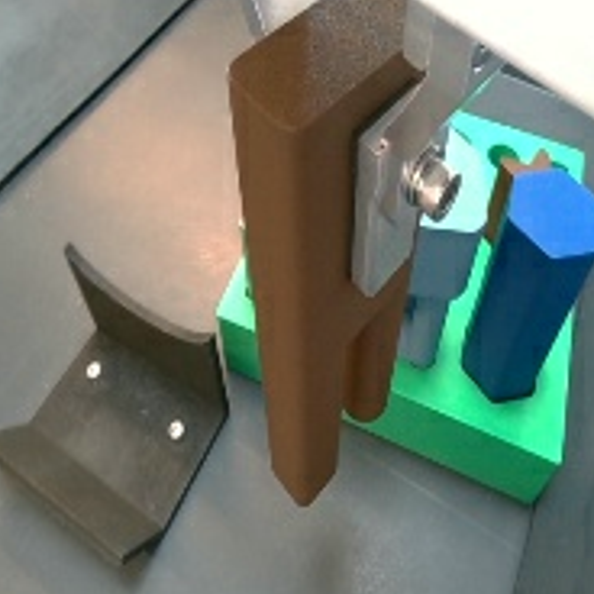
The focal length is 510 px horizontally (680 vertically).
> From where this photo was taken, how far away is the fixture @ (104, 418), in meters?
It's 0.36 meters away.
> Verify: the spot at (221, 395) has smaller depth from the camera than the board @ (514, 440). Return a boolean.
False
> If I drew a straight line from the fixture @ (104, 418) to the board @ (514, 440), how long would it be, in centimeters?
Just about 28 centimeters.
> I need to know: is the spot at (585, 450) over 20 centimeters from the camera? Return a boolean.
True
